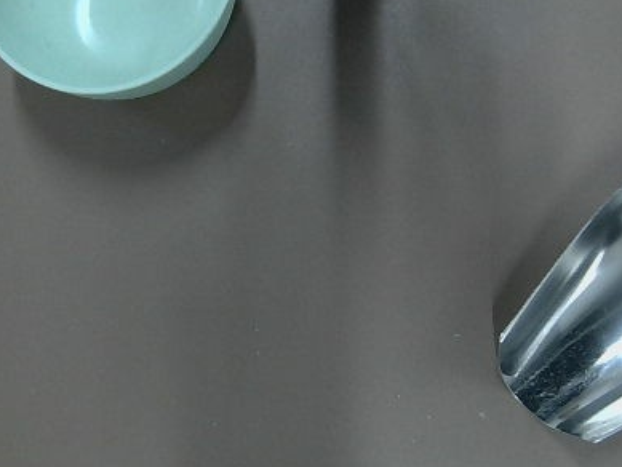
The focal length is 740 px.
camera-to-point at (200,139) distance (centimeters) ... 41
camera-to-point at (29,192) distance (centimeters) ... 42
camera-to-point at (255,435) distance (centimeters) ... 38
